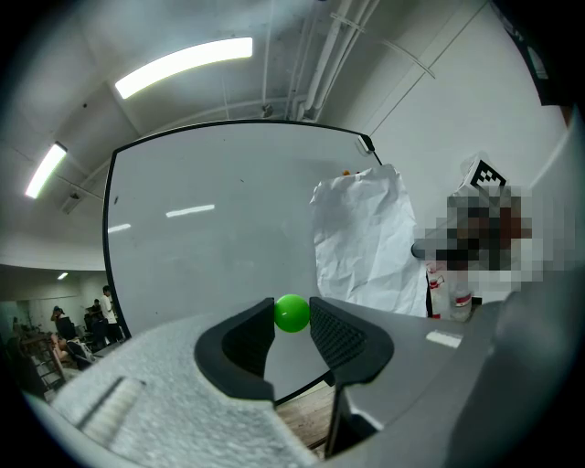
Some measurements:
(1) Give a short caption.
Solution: A gripper and a green ball in front of a whiteboard.
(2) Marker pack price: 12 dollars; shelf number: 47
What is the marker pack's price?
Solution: 12 dollars
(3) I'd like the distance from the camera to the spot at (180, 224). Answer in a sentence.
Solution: That's 28.3 centimeters.
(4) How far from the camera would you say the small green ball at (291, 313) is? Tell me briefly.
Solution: Around 9.7 centimeters.
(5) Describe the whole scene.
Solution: A gripper with two dark jaws is in front of a large whiteboard with a black frame, and a bright green ball appears between the jaw tips. A wrinkled sheet of white paper hangs on the right side of the board, near some bottles and a pixelated area. Long ceiling lights are overhead, and people are visible in the background at the left.
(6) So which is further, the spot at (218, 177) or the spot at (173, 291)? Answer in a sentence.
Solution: That would be the spot at (218, 177).
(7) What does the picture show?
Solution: It shows a fisheye view of a gripper's dark jaws with a green ball between their tips, facing a whiteboard in a room.
